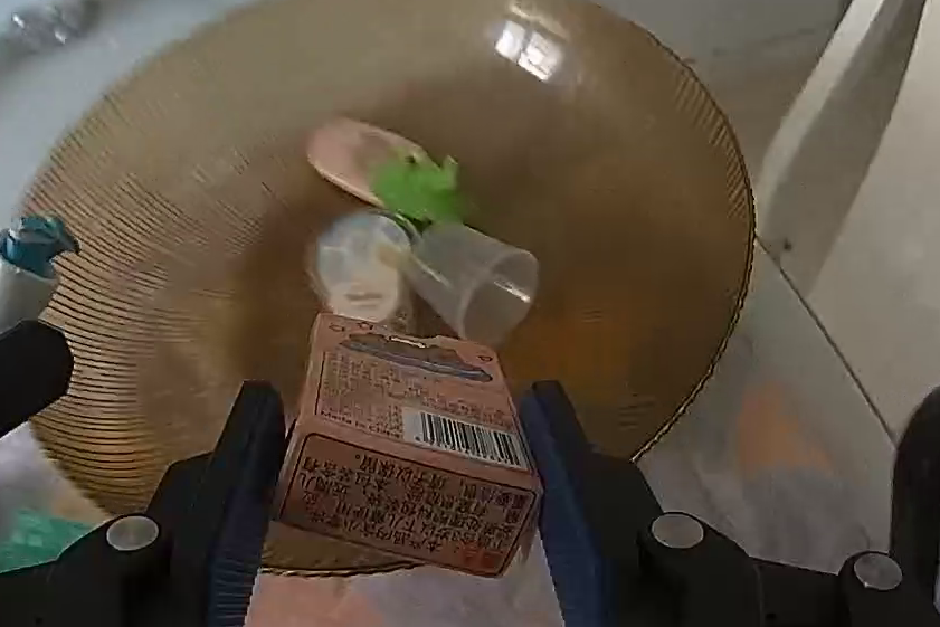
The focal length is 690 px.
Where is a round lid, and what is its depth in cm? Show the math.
Location: (360, 265)
Opposite edges: (308, 266), (406, 268)
Apparent size = sqrt((406 - 308)**2 + (268 - 266)**2) = 98 px
Physical size ~ 4.0 cm
Depth = focal length * physical size / apparent size = 690 * 4.0 / 98 = 28.2 cm
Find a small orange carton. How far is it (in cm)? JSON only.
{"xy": [405, 438], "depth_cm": 10.2}
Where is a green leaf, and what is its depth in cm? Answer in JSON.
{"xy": [419, 188], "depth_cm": 28.1}
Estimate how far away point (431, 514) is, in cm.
9.8
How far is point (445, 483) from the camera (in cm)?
9.7
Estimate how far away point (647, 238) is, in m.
0.240
